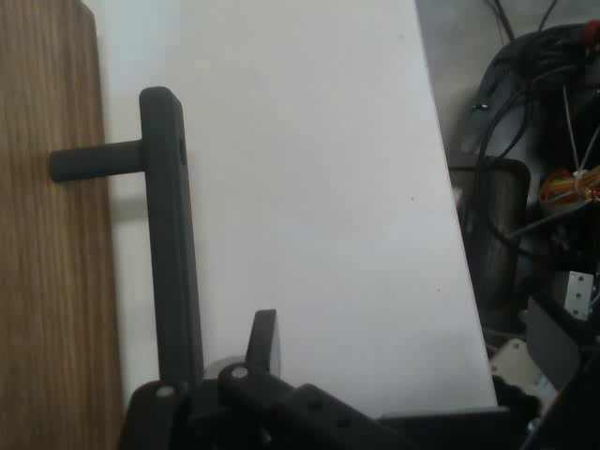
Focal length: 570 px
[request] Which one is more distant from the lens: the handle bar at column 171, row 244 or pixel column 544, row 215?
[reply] pixel column 544, row 215
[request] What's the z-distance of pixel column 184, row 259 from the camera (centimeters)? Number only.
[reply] 23.6
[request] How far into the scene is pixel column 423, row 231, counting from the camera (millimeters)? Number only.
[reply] 284
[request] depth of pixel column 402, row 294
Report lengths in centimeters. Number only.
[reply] 28.2
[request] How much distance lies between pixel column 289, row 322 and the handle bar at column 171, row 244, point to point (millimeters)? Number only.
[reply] 83
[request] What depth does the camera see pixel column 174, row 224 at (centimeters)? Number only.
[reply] 23.5
